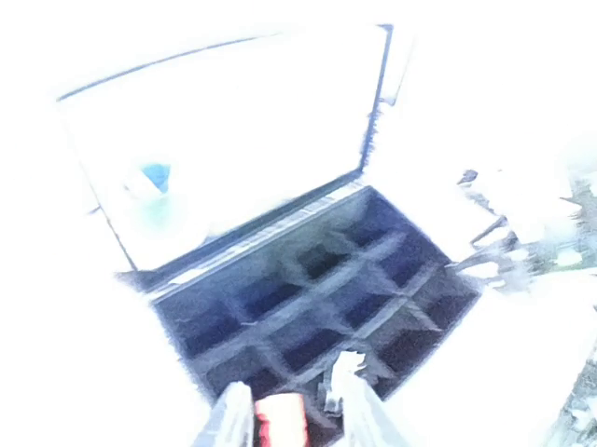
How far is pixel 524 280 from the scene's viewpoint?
0.234 metres

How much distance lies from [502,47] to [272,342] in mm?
702

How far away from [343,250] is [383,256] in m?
0.057

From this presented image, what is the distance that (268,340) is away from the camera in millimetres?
345

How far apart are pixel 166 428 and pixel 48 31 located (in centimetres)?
50.5

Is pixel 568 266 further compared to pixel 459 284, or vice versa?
pixel 459 284

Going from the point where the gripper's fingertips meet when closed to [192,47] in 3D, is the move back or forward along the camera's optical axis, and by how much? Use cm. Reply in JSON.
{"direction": "forward", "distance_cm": 11.5}

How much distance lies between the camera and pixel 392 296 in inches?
15.22

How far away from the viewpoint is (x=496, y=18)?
47.5cm

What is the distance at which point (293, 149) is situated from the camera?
353mm

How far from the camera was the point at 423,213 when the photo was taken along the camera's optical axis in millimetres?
537

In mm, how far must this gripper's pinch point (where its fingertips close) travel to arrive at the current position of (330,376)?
265

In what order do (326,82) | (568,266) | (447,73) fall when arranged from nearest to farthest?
(568,266) → (326,82) → (447,73)

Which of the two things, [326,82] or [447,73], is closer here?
[326,82]

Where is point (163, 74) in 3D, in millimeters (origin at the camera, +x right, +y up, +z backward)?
(-93, 111, -206)

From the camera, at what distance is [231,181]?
0.329m

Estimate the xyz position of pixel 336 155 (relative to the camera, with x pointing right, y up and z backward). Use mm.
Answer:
(60, 92, -414)

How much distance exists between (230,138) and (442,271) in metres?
0.330

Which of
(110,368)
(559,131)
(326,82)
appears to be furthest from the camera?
(559,131)

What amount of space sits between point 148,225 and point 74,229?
0.905 feet

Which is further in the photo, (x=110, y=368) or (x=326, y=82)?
(x=110, y=368)

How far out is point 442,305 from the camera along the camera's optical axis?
394 millimetres

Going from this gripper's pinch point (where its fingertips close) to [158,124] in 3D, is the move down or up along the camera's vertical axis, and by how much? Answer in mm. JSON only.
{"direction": "up", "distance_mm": 132}

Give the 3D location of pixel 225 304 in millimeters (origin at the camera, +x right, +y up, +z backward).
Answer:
(-81, -98, -383)

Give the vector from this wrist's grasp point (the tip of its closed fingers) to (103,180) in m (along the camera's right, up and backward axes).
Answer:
(-0.157, 0.089, -0.142)

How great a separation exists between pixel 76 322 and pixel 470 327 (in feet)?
1.864

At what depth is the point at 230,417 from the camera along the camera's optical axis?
0.066 m
